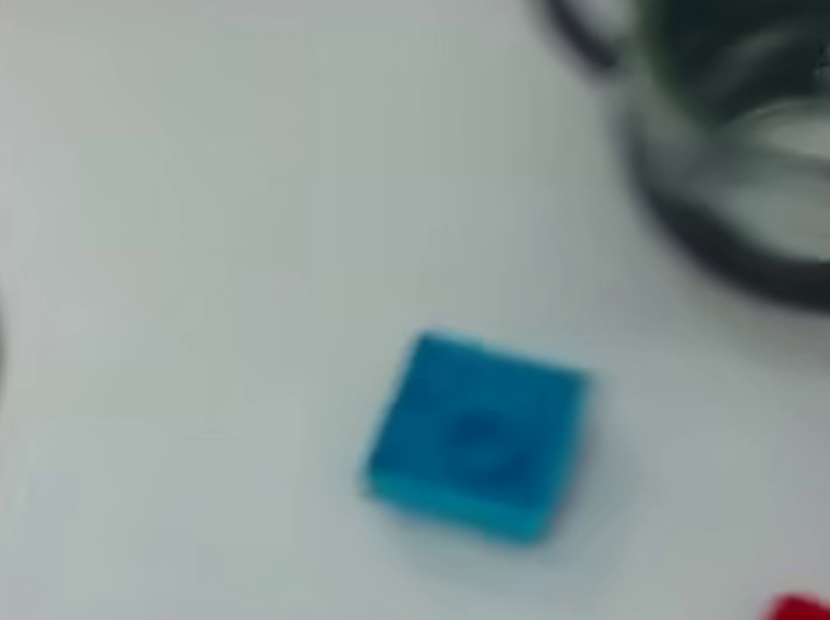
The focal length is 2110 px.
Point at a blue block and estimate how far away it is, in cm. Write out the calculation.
Pixel: (474, 450)
Edge pixels: (390, 410), (571, 464)
Size in the image = √((571 − 390)² + (464 − 410)²) = 189 px
True size ≈ 3.3 cm
Distance = focal length × true size / size in the image = 2110 × 3.3 / 189 = 36.8 cm
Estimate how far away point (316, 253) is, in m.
0.399
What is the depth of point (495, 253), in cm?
39.5
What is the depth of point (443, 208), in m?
0.402
